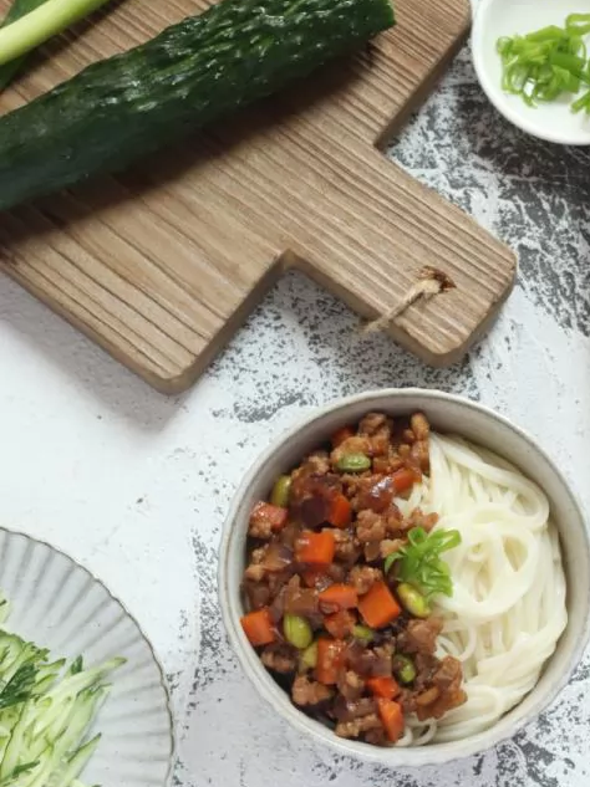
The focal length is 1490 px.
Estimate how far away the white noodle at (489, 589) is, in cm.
47.3
